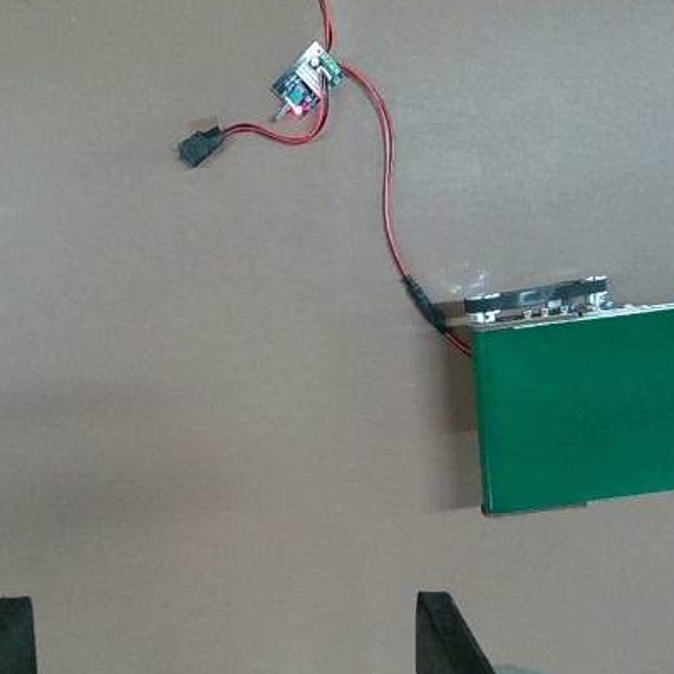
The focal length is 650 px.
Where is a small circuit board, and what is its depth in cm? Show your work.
Position in the image: (295, 88)
Edges: (274, 115), (331, 58)
Apparent span = sqrt((331 - 274)^2 + (115 - 58)^2) = 81 px
Real span: about 6.3 cm
Distance = focal length * real span / apparent span = 650 * 6.3 / 81 = 50.6 cm
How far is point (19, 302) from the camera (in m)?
0.561
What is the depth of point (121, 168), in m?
0.542
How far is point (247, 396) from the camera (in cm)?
57.6
